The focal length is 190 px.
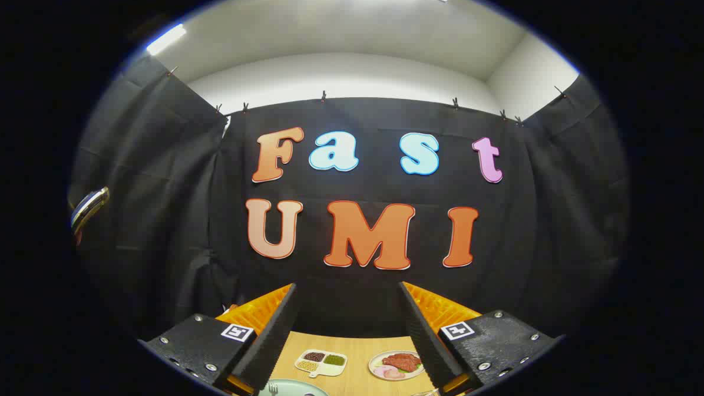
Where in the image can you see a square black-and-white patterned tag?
[238, 332]

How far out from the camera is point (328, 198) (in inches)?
31.14

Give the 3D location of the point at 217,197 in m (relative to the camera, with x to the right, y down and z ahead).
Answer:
(-0.707, -0.014, 0.837)

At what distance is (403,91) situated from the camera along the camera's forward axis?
0.902 metres

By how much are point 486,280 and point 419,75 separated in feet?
4.497

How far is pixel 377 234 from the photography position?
2.456 ft

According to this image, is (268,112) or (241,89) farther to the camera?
(241,89)

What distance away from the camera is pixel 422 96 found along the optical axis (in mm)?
889

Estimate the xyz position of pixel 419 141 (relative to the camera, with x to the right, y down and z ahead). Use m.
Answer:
(0.296, -0.290, 0.785)

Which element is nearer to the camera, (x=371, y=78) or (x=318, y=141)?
(x=318, y=141)

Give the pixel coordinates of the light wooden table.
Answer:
[357, 386]

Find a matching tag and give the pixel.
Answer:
(458, 330)

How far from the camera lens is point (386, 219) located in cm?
75.3

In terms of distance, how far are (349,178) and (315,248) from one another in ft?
1.190

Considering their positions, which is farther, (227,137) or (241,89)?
(241,89)

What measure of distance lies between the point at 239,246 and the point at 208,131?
77.1 centimetres

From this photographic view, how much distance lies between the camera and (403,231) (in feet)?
2.427

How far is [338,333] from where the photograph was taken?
0.693 meters

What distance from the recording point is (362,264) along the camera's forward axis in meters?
0.738

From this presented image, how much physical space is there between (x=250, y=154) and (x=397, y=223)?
803 millimetres
